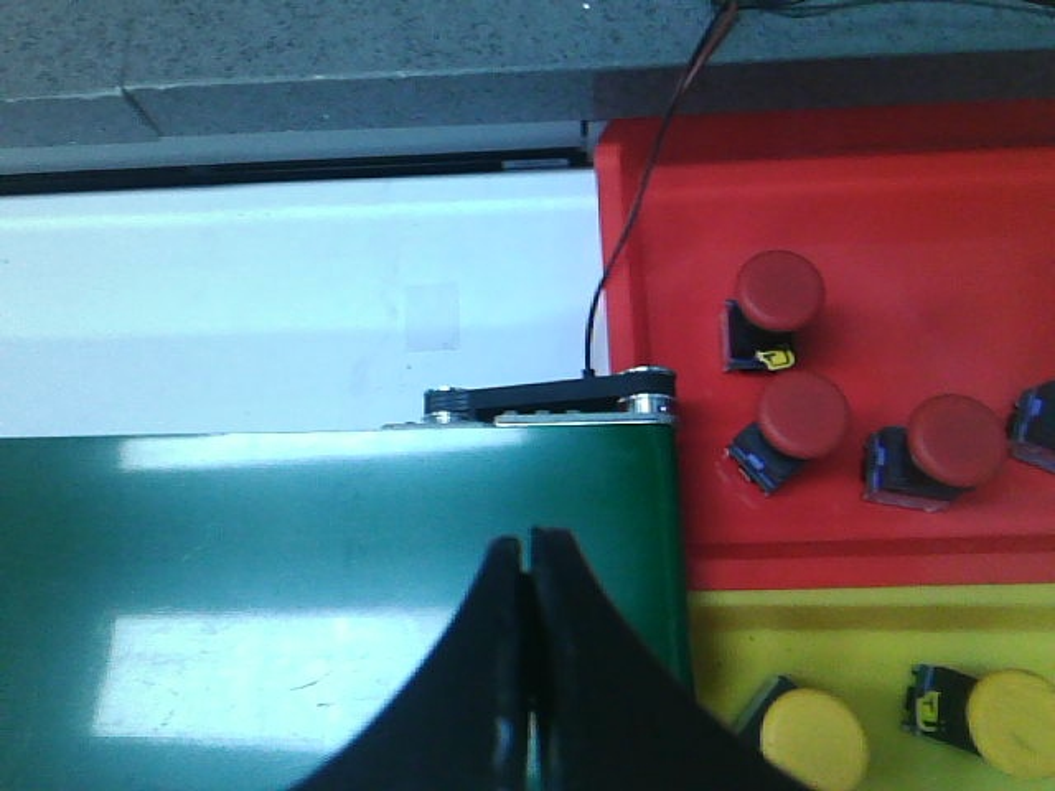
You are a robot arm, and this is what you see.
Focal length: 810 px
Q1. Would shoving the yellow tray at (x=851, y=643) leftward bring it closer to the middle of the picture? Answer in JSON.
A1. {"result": "yes"}

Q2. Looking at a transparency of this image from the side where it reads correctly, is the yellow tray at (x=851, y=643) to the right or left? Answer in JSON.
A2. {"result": "right"}

